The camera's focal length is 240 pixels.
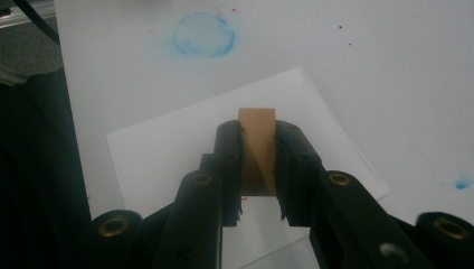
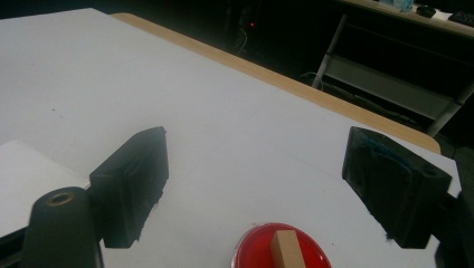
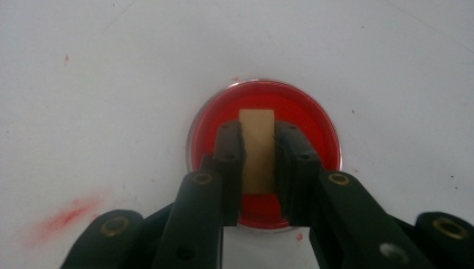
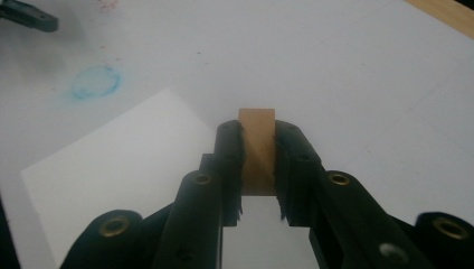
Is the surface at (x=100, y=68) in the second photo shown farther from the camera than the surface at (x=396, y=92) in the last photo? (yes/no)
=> Yes.
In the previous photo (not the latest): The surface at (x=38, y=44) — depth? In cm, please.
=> Around 14.3 centimetres.
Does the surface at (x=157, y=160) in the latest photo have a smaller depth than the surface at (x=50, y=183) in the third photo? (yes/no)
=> No.
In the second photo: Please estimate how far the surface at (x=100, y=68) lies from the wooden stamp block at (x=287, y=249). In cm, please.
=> Around 37.9 centimetres.
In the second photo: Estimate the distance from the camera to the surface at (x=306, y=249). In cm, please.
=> Around 19.7 centimetres.
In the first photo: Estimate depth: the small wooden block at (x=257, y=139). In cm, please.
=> Around 10.3 centimetres.
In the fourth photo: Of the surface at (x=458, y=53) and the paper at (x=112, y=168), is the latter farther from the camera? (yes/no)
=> No.
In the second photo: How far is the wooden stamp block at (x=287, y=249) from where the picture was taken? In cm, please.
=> Around 16.8 centimetres.
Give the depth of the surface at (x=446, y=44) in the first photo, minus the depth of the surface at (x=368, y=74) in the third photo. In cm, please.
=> 4.6 centimetres.
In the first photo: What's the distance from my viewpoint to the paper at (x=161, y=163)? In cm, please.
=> Around 15.4 centimetres.
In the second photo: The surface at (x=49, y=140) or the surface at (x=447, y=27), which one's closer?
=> The surface at (x=49, y=140).
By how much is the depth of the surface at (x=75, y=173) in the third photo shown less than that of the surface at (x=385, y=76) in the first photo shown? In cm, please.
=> 5.8 centimetres.
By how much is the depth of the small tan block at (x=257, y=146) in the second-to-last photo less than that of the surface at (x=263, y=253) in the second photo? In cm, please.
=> 8.8 centimetres.
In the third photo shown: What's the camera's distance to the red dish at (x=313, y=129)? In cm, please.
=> Around 12.8 centimetres.
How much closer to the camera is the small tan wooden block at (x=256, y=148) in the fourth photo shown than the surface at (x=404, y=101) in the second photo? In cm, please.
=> 131.5 centimetres.
